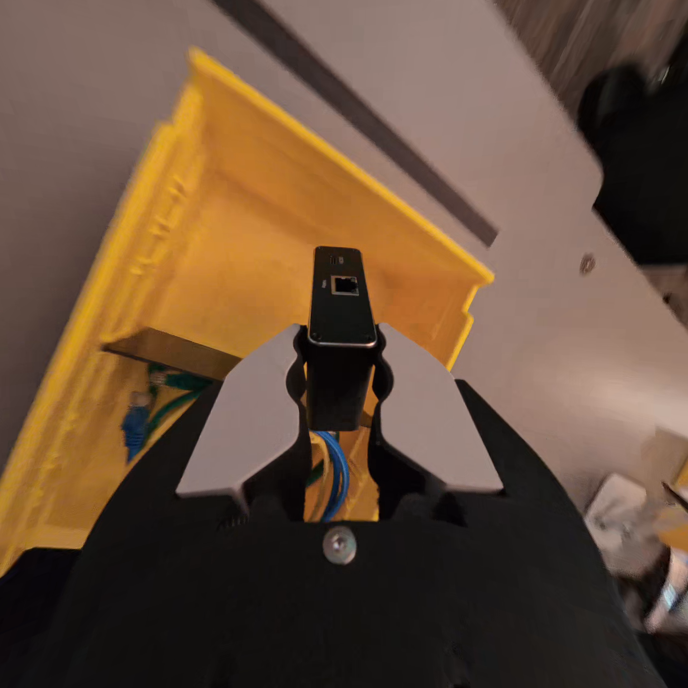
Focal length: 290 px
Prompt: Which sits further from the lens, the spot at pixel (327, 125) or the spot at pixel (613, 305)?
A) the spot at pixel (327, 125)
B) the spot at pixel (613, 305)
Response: B)

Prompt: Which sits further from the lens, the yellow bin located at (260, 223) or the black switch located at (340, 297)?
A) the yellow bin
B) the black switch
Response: A)

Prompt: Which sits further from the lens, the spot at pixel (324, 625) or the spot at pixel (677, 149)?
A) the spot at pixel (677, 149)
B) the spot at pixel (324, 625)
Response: A)

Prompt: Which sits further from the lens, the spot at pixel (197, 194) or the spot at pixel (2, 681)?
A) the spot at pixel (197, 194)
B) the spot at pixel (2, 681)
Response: B)

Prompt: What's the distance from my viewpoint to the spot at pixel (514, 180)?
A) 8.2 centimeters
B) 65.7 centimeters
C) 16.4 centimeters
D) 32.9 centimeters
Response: D)

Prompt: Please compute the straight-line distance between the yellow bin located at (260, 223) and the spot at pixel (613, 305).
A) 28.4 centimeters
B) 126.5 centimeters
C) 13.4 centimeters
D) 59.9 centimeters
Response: D)

